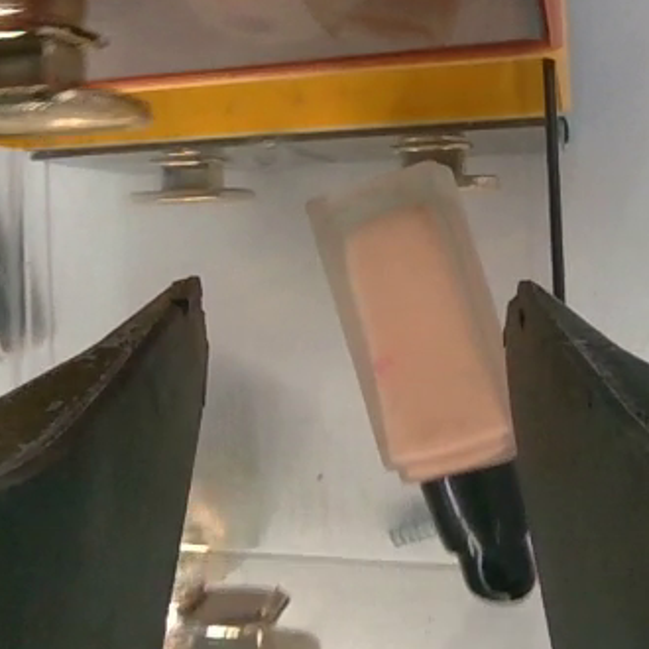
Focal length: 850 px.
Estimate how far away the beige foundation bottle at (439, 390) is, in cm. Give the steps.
True size ~ 9.9 cm
Endpoints: (377, 178), (501, 598)
Size in pixels = sqrt((501 - 377)**2 + (598 - 178)**2) = 438 px
Depth = focal length * true size / size in pixels = 850 * 9.9 / 438 = 19.2 cm
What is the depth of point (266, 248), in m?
0.314
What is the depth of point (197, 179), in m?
0.273
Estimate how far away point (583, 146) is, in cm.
28.9
